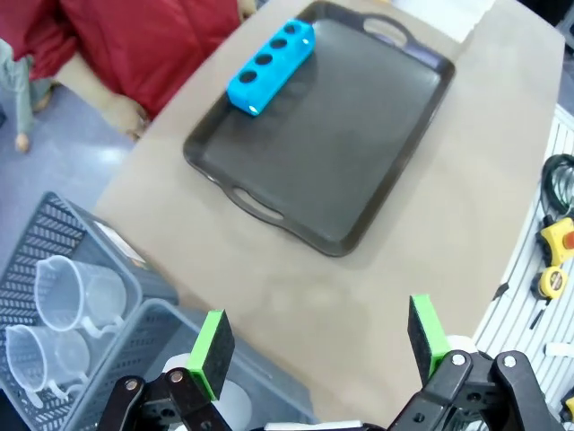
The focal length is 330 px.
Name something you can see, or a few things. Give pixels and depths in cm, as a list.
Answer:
- blue four-hole rack [270,65]: 43.6 cm
- dark brown handled tray [359,135]: 46.4 cm

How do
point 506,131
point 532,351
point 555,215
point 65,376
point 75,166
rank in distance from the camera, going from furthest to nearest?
point 75,166
point 555,215
point 532,351
point 506,131
point 65,376

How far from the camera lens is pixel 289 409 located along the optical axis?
38.3 cm

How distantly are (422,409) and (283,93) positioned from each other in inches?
19.25

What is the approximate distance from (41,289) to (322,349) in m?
0.39

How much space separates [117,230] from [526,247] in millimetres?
757

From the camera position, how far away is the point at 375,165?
452mm

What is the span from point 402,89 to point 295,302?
14.50 inches

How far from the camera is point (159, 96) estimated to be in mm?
623

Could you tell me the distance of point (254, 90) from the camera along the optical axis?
1.432 feet

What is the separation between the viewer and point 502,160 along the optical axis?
44.4 centimetres

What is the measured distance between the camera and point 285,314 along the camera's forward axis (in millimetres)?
421

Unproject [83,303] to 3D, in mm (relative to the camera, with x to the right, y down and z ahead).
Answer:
(-243, 97, 324)

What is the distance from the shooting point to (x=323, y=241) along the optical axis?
425mm

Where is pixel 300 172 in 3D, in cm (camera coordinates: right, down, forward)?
(1.6, -6.8, 45.8)

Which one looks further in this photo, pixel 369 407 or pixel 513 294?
pixel 513 294

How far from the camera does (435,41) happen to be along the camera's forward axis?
500mm

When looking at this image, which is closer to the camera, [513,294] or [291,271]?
[291,271]
